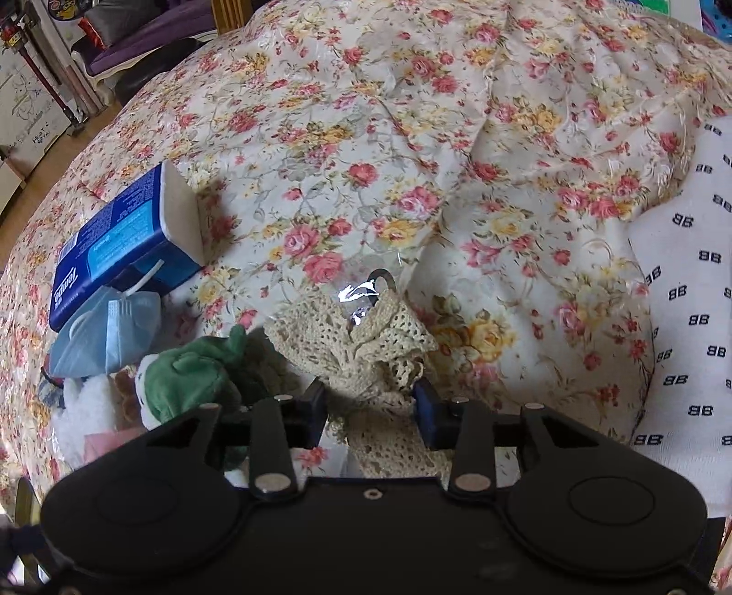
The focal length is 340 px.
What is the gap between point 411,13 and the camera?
0.895 ft

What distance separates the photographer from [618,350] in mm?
178

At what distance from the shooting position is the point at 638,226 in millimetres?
203

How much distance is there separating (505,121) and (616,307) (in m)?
0.210

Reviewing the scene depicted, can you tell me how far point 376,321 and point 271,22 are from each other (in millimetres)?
439

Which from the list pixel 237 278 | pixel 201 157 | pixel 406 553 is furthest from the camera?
pixel 201 157

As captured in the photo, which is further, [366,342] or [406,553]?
[366,342]

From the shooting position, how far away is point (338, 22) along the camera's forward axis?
301 millimetres

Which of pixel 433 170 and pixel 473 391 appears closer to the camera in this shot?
pixel 473 391

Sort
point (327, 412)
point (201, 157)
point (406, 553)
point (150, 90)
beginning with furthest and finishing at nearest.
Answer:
point (150, 90) > point (201, 157) > point (327, 412) > point (406, 553)

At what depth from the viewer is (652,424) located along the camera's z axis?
0.144 m

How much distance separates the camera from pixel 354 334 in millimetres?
129

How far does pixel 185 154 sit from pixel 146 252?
18.0cm

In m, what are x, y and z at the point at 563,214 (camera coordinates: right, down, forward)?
(0.143, -0.066, 0.226)

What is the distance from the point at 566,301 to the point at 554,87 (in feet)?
0.735

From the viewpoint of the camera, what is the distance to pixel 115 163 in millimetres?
341

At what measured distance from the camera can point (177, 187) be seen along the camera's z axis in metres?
0.237

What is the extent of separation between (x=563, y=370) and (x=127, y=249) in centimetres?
29.4

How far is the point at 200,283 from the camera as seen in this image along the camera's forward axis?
0.764 ft

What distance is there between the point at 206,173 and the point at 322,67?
6.92 inches

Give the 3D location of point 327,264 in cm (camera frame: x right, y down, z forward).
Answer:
(-3.1, -2.3, 21.8)

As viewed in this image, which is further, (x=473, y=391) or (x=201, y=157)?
(x=201, y=157)

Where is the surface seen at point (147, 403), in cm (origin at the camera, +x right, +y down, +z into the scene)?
(-12.1, 5.5, 14.7)
